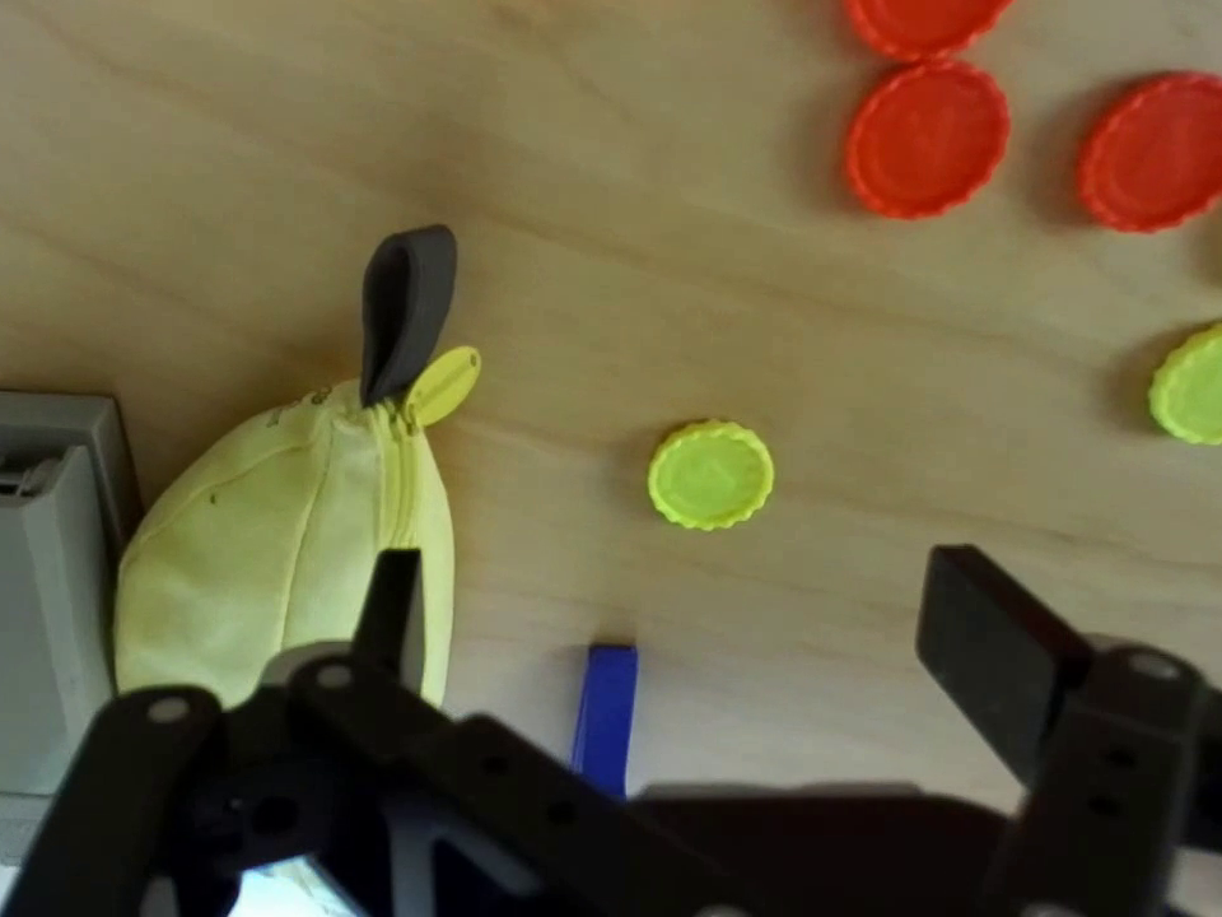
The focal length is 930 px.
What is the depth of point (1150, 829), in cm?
8.2
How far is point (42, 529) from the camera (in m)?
0.231
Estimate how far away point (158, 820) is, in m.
0.090
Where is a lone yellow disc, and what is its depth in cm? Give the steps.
Position in the image: (709, 476)
Opposite edges: (647, 487), (773, 464)
Size in the image = sqrt((773 - 647)**2 + (487 - 464)**2) = 128 px
Real size ~ 3.3 cm
Distance from the camera = focal length * real size / size in the image = 930 * 3.3 / 128 = 24.0 cm
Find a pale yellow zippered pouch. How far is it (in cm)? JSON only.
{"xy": [261, 535], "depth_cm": 22.4}
